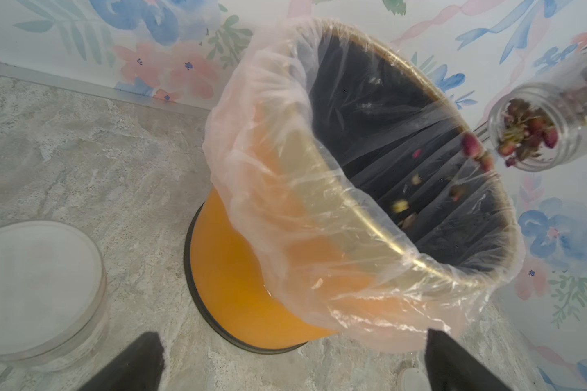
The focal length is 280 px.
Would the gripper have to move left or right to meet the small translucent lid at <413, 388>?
That's right.
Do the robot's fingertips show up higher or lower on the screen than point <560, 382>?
In the camera image, the robot's fingertips appear higher than point <560, 382>.
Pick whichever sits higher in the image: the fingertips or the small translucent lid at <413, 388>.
The fingertips are higher in the image.
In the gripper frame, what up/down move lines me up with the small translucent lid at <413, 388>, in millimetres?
Go 346 mm down.
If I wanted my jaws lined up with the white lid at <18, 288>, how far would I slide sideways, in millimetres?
137 mm to the left, roughly.
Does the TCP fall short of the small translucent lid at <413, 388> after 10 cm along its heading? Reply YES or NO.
YES
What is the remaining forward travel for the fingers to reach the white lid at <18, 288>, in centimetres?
Approx. 3.7 cm.
